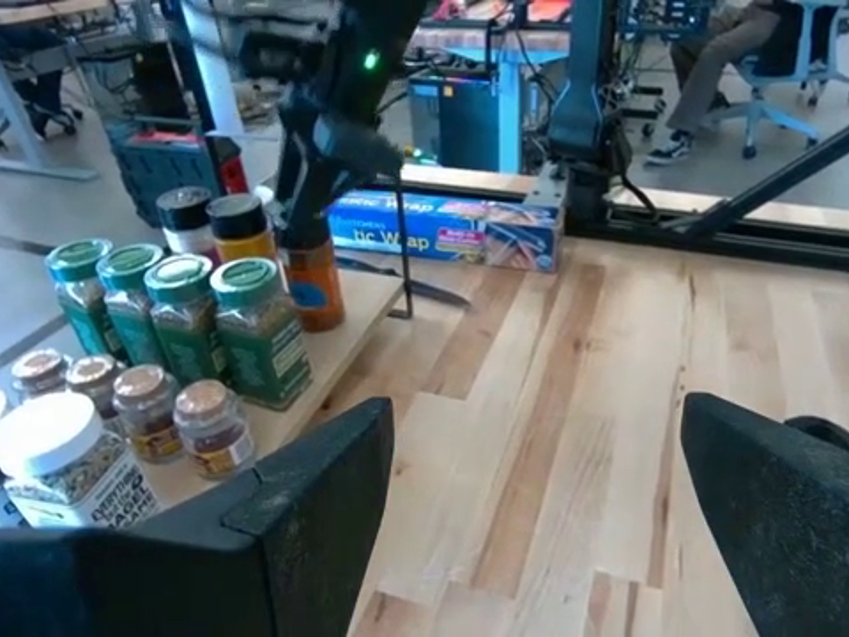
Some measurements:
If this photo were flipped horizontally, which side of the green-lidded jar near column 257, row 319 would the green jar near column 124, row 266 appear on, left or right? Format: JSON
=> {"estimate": "right"}
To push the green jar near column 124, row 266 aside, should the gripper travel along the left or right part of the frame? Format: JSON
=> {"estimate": "left"}
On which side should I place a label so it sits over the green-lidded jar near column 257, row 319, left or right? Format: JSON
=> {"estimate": "left"}
